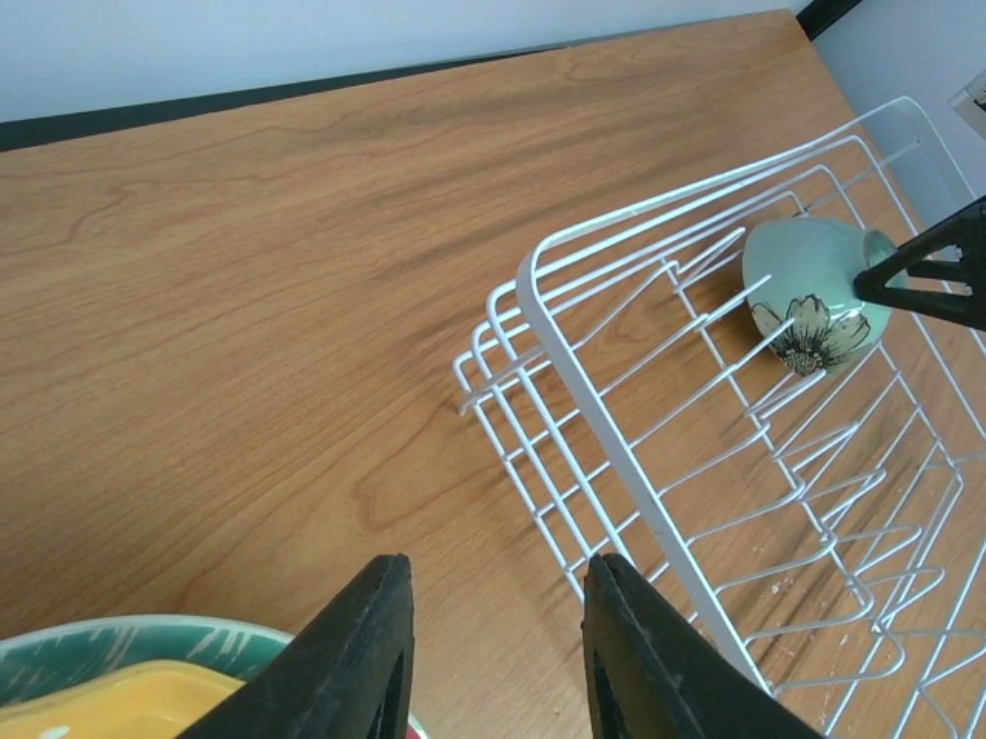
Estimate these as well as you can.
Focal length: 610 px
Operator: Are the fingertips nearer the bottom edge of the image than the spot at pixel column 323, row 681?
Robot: No
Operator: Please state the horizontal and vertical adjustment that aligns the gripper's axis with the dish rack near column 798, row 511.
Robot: 8.1 inches right, 7.2 inches down
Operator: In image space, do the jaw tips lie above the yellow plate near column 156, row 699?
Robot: Yes
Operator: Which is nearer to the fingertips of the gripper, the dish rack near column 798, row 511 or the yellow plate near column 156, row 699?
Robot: The yellow plate
